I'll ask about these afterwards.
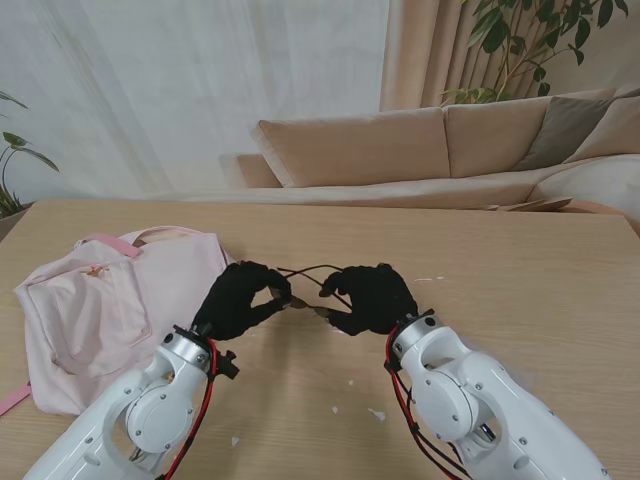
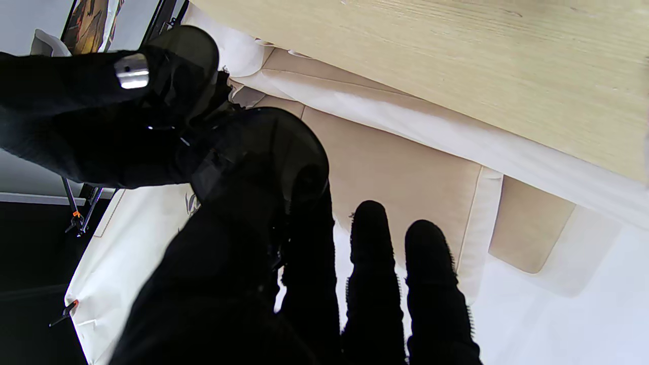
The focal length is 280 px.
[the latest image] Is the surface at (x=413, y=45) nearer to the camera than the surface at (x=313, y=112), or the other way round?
the surface at (x=413, y=45)
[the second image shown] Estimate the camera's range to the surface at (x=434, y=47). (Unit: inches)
13 inches from the camera.
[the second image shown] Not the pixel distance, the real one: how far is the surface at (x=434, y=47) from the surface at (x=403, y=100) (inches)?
I get 7 inches.
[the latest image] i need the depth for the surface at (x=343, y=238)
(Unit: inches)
That's 21 inches.
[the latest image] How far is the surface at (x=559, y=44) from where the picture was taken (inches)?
Close to 9 inches.
